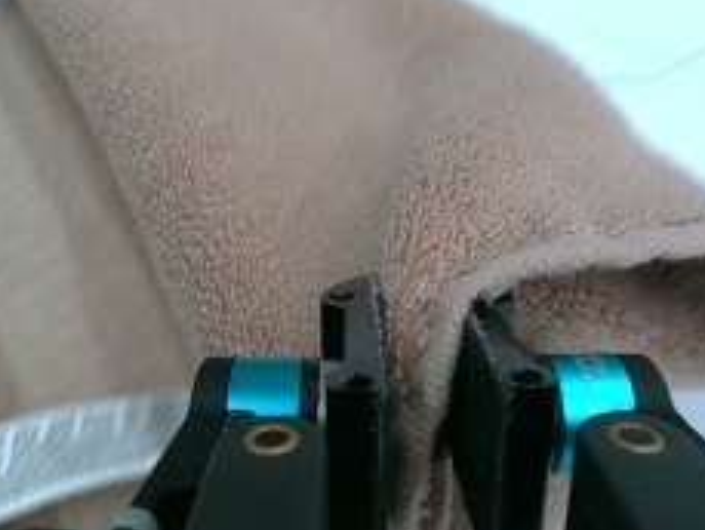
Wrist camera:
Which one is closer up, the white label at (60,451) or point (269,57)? The white label at (60,451).
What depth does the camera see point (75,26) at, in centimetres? Roughly 21.9 cm.
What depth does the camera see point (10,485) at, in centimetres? Roughly 15.9 cm.
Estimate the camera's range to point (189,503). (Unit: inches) Roughly 2.7 in.
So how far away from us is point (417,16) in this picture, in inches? Roughly 8.3 in.
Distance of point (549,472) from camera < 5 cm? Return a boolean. False
